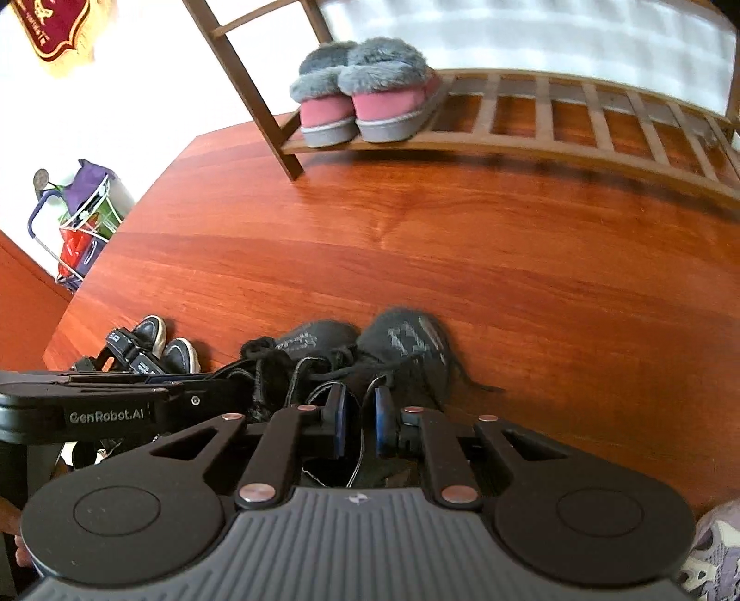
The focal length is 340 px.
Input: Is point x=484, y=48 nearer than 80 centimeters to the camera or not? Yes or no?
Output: yes
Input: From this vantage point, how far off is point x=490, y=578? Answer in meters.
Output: That's 0.035 meters.
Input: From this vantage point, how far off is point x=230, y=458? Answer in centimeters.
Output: Point x=230, y=458 sits about 7.2 centimeters away.
